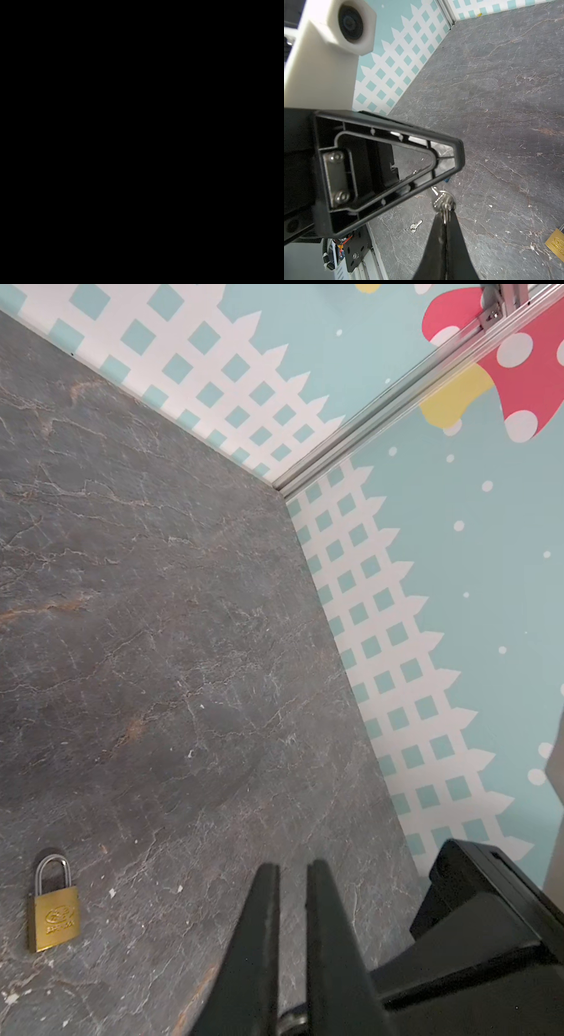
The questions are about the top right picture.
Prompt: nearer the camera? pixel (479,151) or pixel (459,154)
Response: pixel (459,154)

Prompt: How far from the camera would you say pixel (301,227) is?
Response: ~4 inches

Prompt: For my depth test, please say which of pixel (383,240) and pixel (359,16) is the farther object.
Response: pixel (383,240)

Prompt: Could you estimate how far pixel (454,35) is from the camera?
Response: ~24 inches

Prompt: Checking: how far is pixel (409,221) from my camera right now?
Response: ~14 inches

